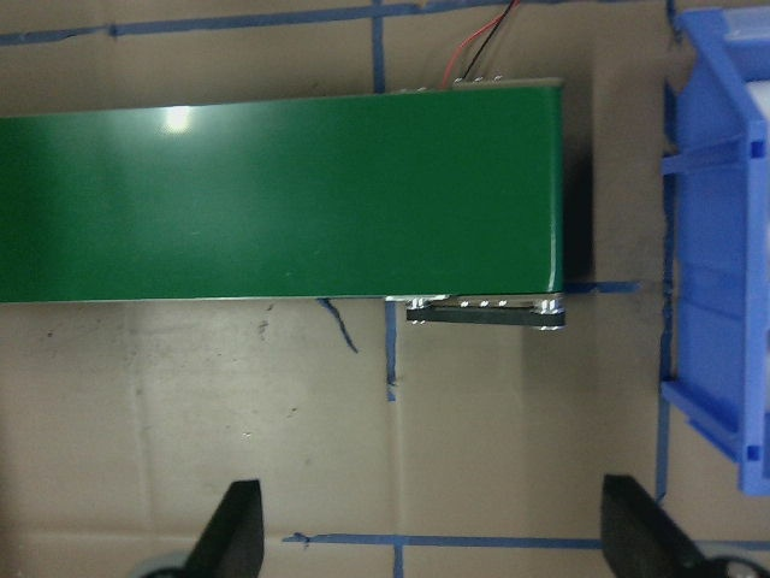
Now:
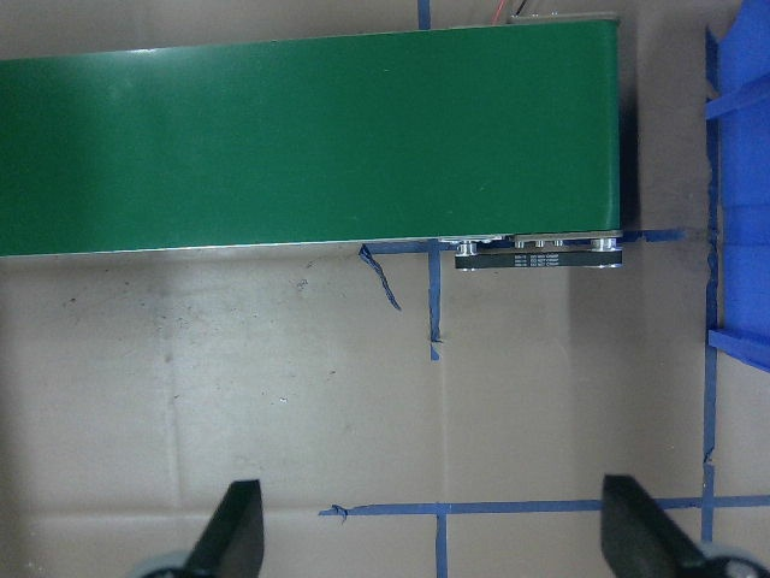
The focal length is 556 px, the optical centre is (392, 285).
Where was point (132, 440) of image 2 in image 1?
[108, 466]
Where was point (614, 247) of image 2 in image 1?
[556, 308]
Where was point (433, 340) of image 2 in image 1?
[390, 382]
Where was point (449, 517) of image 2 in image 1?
[405, 548]
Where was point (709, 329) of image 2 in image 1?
[662, 379]
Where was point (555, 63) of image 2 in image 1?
[499, 128]
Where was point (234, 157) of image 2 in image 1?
[187, 215]
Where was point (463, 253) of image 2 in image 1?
[413, 306]
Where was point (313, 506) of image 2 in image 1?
[276, 533]
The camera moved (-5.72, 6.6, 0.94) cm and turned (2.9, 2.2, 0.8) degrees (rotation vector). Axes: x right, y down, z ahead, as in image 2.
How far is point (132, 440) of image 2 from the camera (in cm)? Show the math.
Same point in image 1: (108, 466)
Lens distortion: small
With the camera's turn undone = (108, 466) rotated by (-2.9, -2.2, -0.8) degrees = (78, 506)
Parallax in y = 506 - 440 = 66 px
Pixels from centre = 506 - 285 = 221 px
Depth = (focal length × move down - pixels from centre × move ahead) / parallax = (556 × 6.6 - 221 × 0.94) / 66 = (3669.6 - 207.74) / 66 = 3461.86 / 66 = 52.5 cm
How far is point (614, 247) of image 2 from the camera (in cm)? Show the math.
Same point in image 1: (556, 308)
Lens distortion: small
With the camera's turn undone = (556, 308) rotated by (-2.9, -2.2, -0.8) degrees = (534, 334)
Parallax in y = 334 - 247 = 87 px
Pixels from centre = 334 - 285 = 49 px
Depth = (focal length × move down - pixels from centre × move ahead) / parallax = (556 × 6.6 - 49 × 0.94) / 87 = (3669.6 - 46.06) / 87 = 3623.54 / 87 = 41.6 cm
